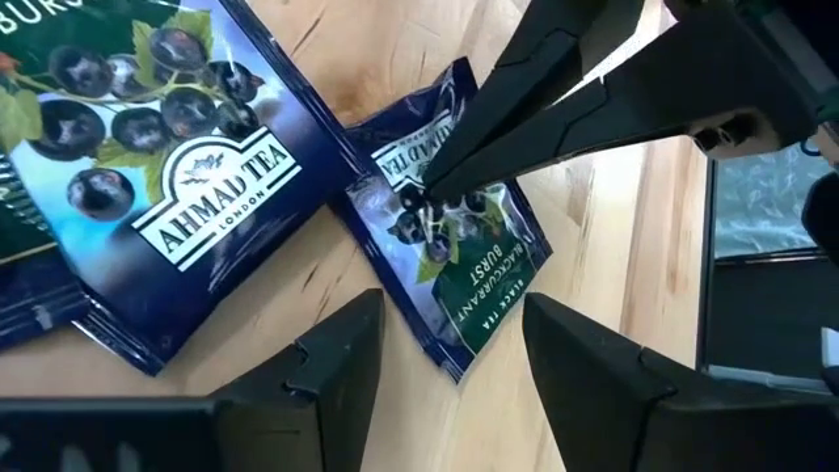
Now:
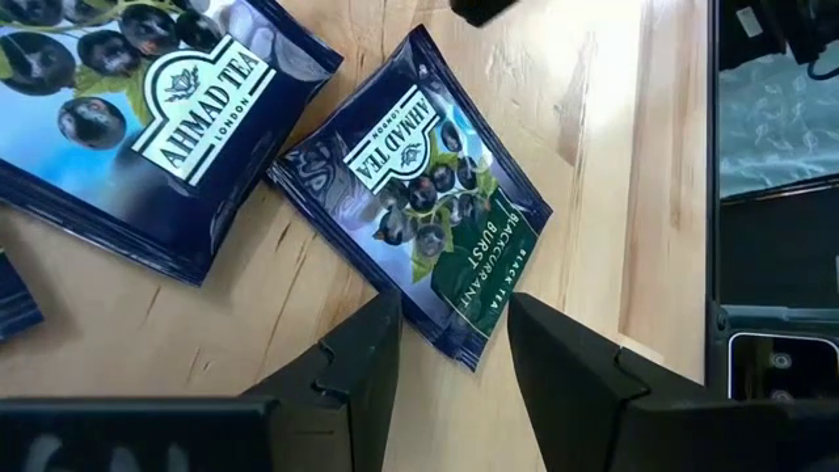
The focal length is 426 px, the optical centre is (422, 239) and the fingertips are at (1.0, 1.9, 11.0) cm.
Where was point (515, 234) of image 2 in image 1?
[517, 263]
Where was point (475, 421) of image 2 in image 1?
[457, 433]
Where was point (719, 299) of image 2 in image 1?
[707, 361]
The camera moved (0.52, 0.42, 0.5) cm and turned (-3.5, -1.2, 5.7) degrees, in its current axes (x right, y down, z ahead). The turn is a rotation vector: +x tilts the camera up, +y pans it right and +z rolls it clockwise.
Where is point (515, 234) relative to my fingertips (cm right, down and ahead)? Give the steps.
Match in image 1: (517, 263)
Lens distortion: small
Without the rotation = (517, 263) rotated by (3.5, 1.2, -5.7) degrees = (527, 227)
Parallax in x = 527 − 515 = 12 px
Pixels from centre = 527 − 422 = 105 px
Depth = (focal length × move right − pixels from centre × move ahead) / parallax = (426 × 0.52 − 105 × 0.5) / 12 = (221.52 − 52.5) / 12 = 169.02 / 12 = 14.1 cm
Right of the camera = (x − centre x) × depth / focal length = (515 − 422) × 14.1 / 426 = 3.1 cm
Down from the camera = (y − centre y) × depth / focal length = (234 − 239) × 14.1 / 426 = -0.2 cm
Offset = (right, down, depth) − fingertips = (3.1, -0.2, 14.1) − (1.0, 1.9, 11.0) = (2.1, -2.1, 3.1) cm
If I closed now, would that point be between the fingertips? no
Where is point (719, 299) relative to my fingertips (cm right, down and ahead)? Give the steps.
Match in image 1: (707, 361)
Lens distortion: small
Without the rotation = (707, 361) rotated by (3.5, 1.2, -5.7) degrees = (726, 306)
Parallax in x = 726 − 719 = 7 px, too small to triangulate
Estimated depth ≈ 25.2 cm
Right of the camera ≈ 17.8 cm
Down from the camera ≈ 3.6 cm
Offset = (right, down, depth) − fingertips = (17.8, 3.6, 25.2) − (1.0, 1.9, 11.0) = (16.8, 1.7, 14.2) cm
If I closed now, would that point be between the fingertips? no
